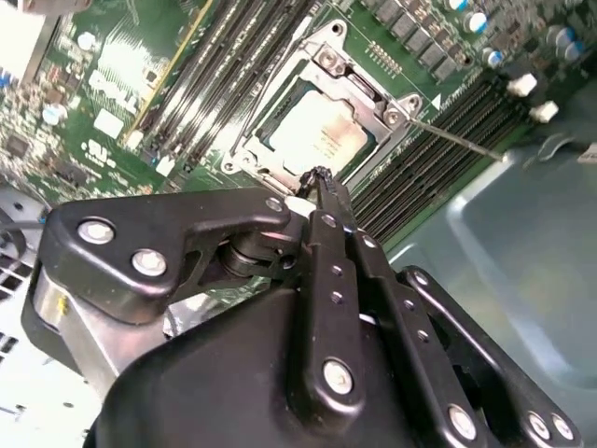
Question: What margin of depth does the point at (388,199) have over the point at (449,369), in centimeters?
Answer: 15.0

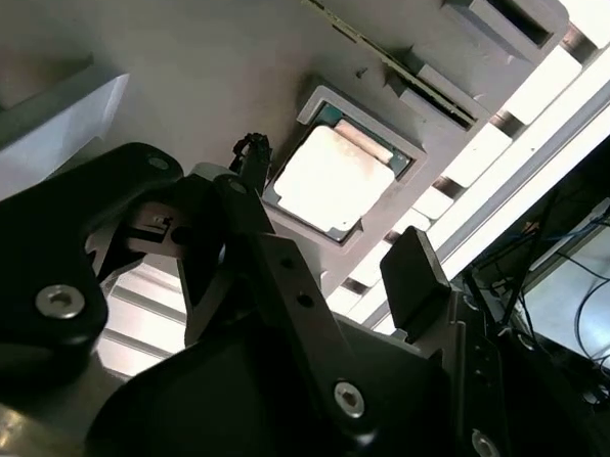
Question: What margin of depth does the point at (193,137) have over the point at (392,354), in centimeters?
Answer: 9.4

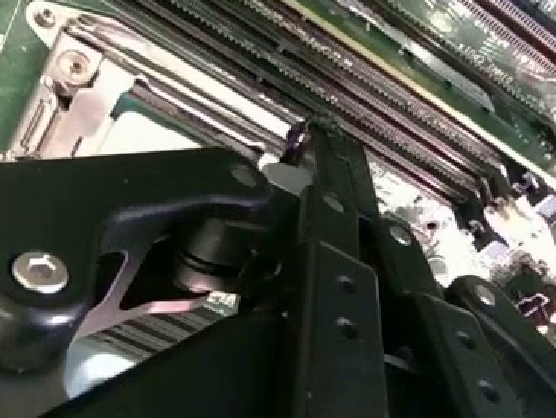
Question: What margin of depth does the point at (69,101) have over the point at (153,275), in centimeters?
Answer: 5.6

